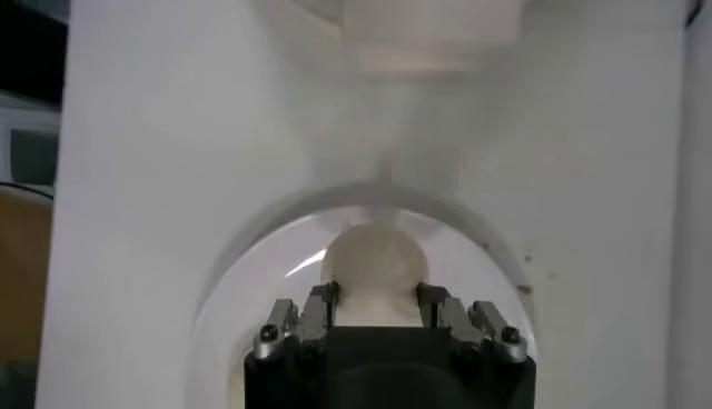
What's the depth of the spot at <127, 125> in this frame? A rough figure will do. 343 mm
Which has the larger distance to the camera, the spot at <30, 175> or the spot at <395, 101>? the spot at <30, 175>
Which one is deeper in the image, the spot at <656, 18> or the spot at <190, 369>? the spot at <656, 18>
is the camera less than 700 mm away from the spot at <329, 212>
(Y/N) Y
